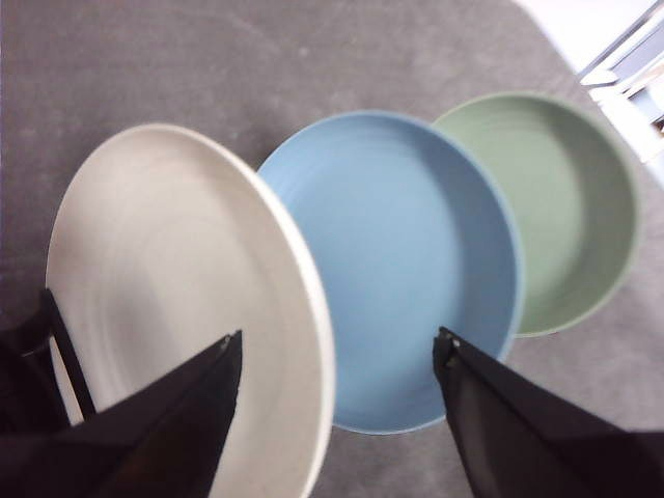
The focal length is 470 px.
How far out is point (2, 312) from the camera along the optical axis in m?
0.296

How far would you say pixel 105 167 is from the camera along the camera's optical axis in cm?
24.0

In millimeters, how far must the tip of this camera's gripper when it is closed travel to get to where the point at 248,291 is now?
96

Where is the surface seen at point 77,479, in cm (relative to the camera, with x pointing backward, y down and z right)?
(-6.3, 3.1, -3.5)

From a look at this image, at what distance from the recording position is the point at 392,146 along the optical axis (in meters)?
0.297

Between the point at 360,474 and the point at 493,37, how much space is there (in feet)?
2.274

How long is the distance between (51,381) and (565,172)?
379mm

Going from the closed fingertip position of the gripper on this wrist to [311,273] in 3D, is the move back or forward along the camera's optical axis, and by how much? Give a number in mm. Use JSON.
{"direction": "forward", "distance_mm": 45}

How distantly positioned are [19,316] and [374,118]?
0.837 feet

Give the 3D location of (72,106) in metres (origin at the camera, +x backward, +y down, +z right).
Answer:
(-0.385, -0.117, -0.217)

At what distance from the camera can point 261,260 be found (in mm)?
207

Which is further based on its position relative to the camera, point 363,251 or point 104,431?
point 363,251

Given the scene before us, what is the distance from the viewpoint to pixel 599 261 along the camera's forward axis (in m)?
0.356

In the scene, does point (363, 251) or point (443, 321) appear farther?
point (363, 251)

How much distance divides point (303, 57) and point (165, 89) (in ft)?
0.565

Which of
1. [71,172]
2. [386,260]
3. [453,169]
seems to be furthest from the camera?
[71,172]

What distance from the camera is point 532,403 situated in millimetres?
89

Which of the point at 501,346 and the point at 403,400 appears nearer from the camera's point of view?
the point at 501,346

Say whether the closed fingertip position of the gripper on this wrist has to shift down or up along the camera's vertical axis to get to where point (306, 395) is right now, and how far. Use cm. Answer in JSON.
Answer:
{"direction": "down", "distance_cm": 2.8}

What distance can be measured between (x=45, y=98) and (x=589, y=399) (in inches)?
22.31

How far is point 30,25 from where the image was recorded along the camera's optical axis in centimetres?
40.4

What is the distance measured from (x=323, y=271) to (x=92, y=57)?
290 millimetres

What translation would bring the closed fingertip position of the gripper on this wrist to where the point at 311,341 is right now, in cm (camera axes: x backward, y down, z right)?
(-4.4, 0.8, -1.0)

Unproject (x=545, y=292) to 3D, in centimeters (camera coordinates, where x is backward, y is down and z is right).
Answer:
(-37.9, 3.4, 16.5)

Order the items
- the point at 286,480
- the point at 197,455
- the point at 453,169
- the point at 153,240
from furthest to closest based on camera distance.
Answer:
1. the point at 453,169
2. the point at 153,240
3. the point at 286,480
4. the point at 197,455

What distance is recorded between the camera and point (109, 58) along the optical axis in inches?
16.69

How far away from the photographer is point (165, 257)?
9.72 inches
